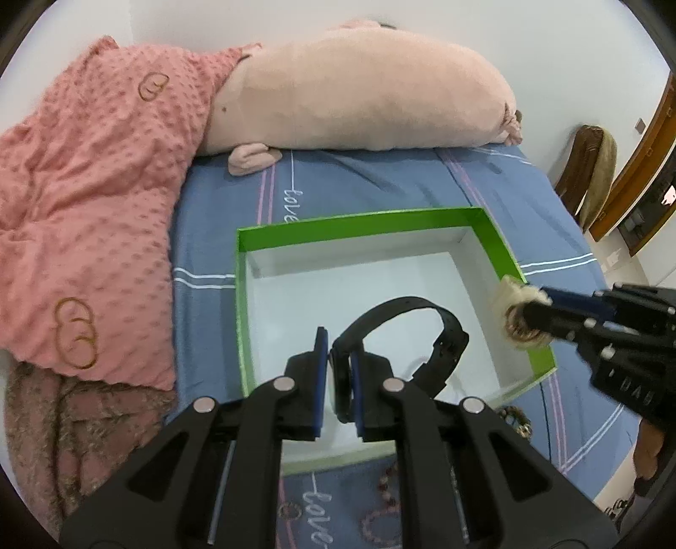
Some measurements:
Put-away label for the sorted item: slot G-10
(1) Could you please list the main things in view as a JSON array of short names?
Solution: ["white box with green rim", "black looped band", "black gripper arms", "blue bed sheet", "pink textured pillow or blanket", "long pale pink plush", "brown fuzzy fabric", "beaded jewellery", "small off-white item"]
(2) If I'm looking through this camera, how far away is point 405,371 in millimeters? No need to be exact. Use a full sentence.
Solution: Measured from the camera, point 405,371 is 242 mm away.
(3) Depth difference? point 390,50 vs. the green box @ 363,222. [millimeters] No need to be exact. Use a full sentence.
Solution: Measured from the camera, point 390,50 sits behind the green box @ 363,222 by 51 mm.
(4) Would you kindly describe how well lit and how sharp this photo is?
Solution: Evenly lit, slightly soft
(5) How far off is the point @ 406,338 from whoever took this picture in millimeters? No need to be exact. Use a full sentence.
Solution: The camera sees the point @ 406,338 at a depth of 261 mm.
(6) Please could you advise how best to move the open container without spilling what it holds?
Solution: Keep it level, supporting both sides
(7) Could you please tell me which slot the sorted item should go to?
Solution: Slot G-10
